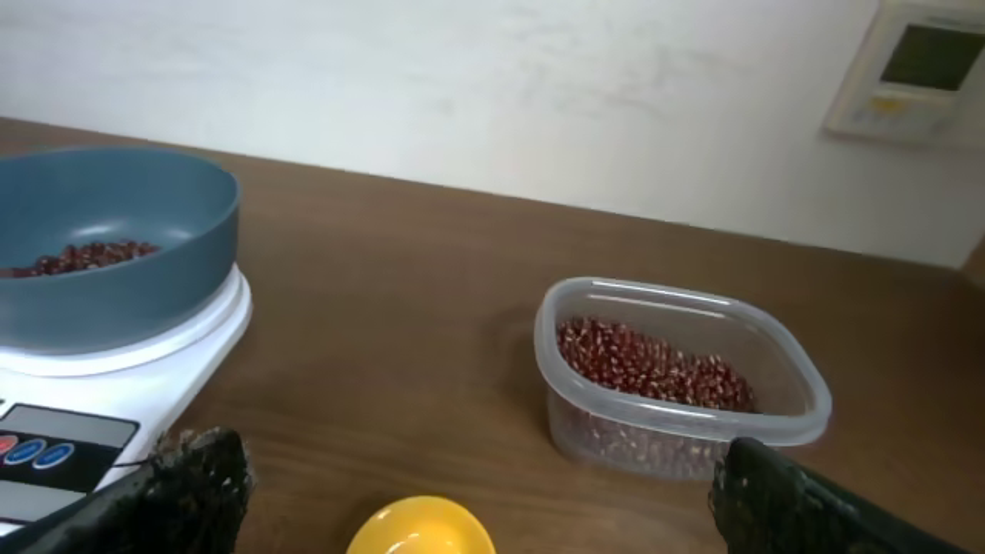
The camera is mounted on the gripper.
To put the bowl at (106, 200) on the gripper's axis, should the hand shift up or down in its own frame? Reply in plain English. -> In the gripper frame, pointing straight at the bowl at (106, 200) requires the gripper to move down.
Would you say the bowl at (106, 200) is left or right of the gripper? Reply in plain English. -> To grasp the bowl at (106, 200), the jaws have to slide left.
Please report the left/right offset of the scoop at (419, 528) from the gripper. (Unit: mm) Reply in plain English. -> Measured left/right from the fingertips, the scoop at (419, 528) sits 31 mm to the left.
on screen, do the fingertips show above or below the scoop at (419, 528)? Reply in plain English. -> In the photo, the fingertips are above the scoop at (419, 528).
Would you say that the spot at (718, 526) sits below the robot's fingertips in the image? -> Yes.
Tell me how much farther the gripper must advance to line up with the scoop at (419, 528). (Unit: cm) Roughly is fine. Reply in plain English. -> Only counting the approach direction, the scoop at (419, 528) is forward of the fingertip plane by 8 cm.
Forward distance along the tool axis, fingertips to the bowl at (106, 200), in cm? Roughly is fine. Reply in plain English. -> The axial distance from the jaws to the bowl at (106, 200) is 27 cm.
